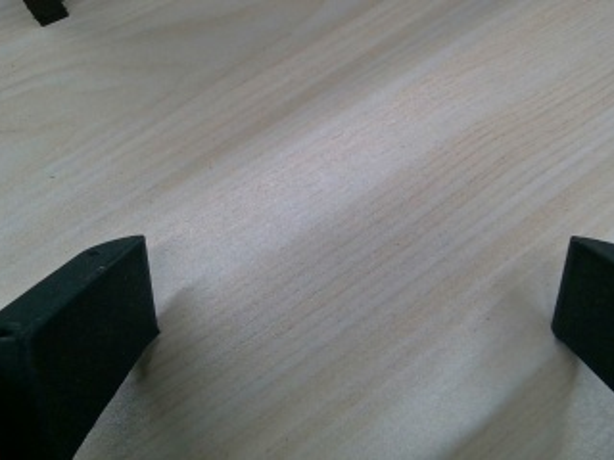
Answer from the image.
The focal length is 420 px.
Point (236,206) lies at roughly sixteen centimetres from the camera.
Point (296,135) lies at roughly eighteen centimetres from the camera.
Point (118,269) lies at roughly nine centimetres from the camera.
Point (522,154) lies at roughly seventeen centimetres from the camera.
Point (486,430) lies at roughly twelve centimetres from the camera.
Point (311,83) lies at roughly twenty centimetres from the camera.
